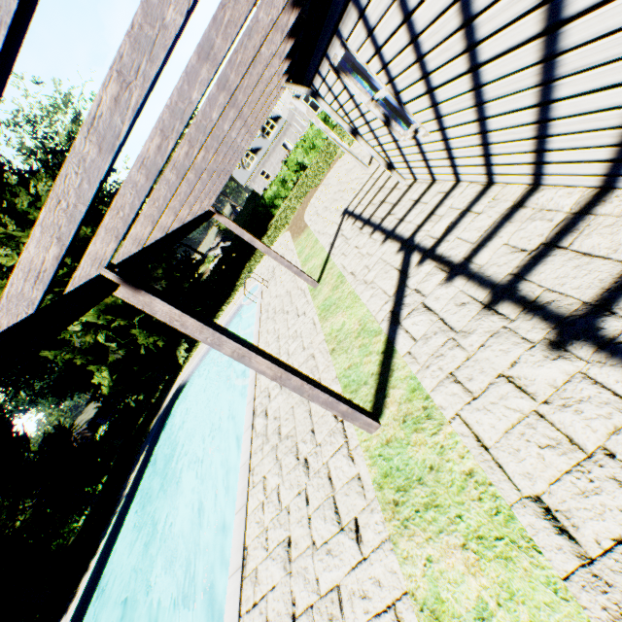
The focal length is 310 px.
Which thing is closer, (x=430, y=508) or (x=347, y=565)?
(x=430, y=508)

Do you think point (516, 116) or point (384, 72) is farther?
point (384, 72)

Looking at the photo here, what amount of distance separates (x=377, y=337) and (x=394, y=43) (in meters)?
3.31

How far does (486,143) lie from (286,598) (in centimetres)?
528

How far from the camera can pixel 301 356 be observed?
6.21m

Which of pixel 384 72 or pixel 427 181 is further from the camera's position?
pixel 427 181

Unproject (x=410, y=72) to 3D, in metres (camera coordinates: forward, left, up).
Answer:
(3.30, -1.06, 2.53)

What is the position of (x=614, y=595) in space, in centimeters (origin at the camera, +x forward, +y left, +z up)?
(152, -149, -139)

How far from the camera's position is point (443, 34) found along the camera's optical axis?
2.53 meters

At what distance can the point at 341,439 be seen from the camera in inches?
151

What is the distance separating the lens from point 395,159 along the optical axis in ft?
20.3

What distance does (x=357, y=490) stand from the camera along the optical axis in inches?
126

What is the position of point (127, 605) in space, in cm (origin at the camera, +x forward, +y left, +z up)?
(1065, 627, -1010)

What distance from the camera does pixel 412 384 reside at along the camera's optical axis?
133 inches

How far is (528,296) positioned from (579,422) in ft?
3.89

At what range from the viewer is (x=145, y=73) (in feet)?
4.53

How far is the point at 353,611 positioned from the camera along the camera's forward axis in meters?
2.54

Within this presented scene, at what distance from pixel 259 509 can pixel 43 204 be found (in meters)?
22.9

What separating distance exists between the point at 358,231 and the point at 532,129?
4836 mm

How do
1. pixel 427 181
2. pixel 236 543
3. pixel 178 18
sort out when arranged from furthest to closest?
pixel 427 181
pixel 236 543
pixel 178 18

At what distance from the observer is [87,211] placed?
1592 mm

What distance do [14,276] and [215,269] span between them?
2968 cm

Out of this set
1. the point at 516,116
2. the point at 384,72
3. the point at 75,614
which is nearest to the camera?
the point at 516,116
